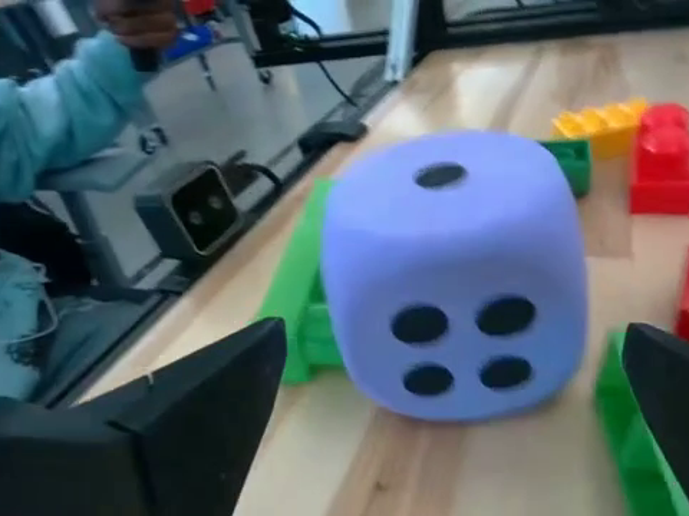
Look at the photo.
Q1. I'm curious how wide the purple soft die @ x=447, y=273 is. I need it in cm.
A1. Around 7.8 cm, I'd say.

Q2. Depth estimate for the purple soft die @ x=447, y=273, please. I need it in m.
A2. Depth: 0.128 m.

